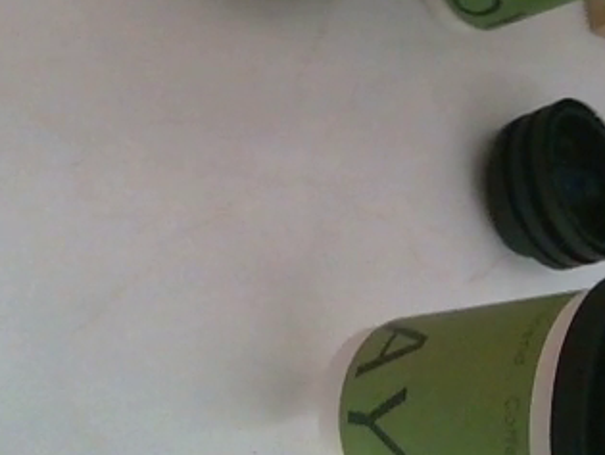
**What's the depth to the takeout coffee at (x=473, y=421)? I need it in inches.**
8.1 in from the camera.

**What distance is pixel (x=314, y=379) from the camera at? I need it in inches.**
It's 13.0 in away.

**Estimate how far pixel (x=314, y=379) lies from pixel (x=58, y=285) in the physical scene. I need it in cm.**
Around 11.5 cm.

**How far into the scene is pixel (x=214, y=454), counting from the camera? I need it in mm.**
300 mm from the camera.

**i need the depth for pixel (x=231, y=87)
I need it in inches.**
13.1 in.

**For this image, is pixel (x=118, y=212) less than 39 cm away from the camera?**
Yes.

